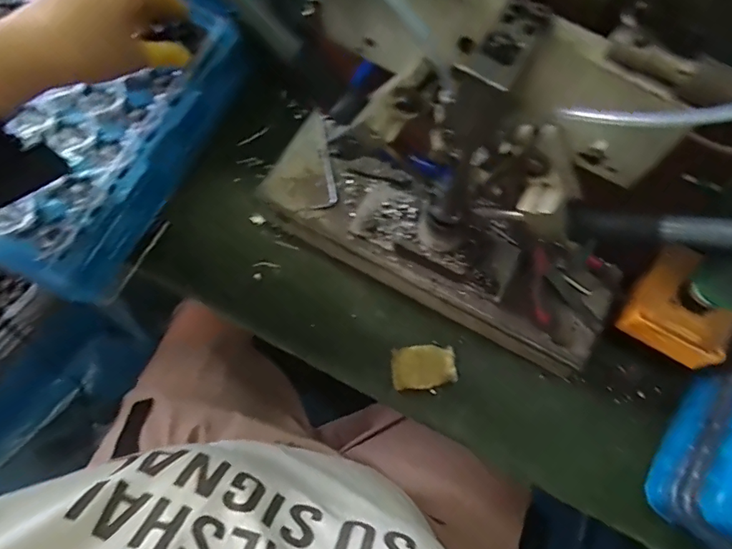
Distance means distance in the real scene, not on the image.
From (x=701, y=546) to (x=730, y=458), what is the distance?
10.5 cm

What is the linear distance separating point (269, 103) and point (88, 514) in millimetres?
362

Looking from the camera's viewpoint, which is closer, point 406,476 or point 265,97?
point 265,97

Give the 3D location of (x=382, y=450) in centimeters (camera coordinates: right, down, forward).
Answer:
(2.1, 20.6, 56.3)

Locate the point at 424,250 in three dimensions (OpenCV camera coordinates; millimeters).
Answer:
(43, -18, 348)

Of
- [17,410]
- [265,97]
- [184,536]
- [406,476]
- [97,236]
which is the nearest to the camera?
[184,536]

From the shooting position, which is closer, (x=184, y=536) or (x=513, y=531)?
(x=184, y=536)

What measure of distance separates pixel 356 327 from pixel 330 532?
0.529 ft

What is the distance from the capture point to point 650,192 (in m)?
0.300

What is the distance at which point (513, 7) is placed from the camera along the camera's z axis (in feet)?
0.610

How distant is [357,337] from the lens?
1.326 ft

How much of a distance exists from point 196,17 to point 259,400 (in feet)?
1.432

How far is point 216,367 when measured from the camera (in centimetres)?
63.1

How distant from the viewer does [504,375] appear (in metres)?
0.397

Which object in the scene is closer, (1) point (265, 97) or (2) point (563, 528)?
(1) point (265, 97)

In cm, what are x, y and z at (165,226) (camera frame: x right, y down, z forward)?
(-17.8, -4.3, 44.3)

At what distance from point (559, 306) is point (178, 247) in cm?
34.2

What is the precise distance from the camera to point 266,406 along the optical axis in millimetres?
631

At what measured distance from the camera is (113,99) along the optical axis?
0.420m

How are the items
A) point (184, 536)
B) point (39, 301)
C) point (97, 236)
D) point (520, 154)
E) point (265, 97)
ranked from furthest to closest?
1. point (39, 301)
2. point (265, 97)
3. point (97, 236)
4. point (184, 536)
5. point (520, 154)

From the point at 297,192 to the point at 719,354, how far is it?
34.8cm

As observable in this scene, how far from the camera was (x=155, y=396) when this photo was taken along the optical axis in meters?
0.605

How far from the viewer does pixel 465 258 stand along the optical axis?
1.131ft
